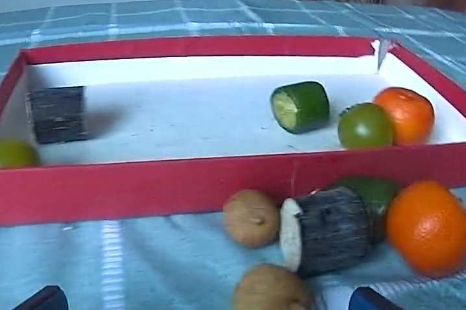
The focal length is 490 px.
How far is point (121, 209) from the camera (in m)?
0.23
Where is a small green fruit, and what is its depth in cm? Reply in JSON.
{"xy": [8, 155], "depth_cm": 22.3}
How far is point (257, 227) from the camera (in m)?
0.21
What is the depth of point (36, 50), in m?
0.36
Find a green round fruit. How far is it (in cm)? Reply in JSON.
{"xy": [365, 126], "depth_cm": 27.8}
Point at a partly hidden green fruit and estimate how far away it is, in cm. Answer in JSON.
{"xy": [372, 191], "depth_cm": 21.7}
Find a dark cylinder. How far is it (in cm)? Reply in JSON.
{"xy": [58, 113], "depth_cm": 27.6}
